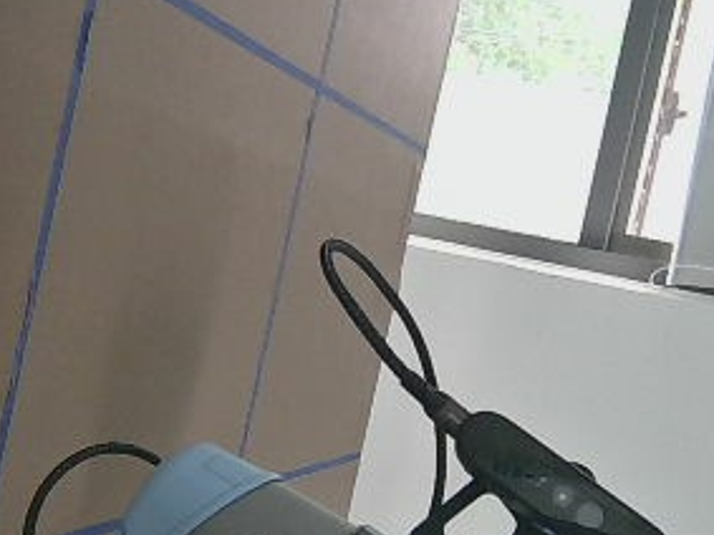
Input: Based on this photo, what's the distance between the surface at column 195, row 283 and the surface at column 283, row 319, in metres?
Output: 0.207m
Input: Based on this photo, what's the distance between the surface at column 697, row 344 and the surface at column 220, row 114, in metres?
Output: 1.835m
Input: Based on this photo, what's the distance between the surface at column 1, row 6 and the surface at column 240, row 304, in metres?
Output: 0.444m
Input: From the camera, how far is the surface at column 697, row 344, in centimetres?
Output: 254.4cm
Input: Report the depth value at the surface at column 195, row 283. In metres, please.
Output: 0.963m
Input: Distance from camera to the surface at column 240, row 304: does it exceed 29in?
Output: Yes
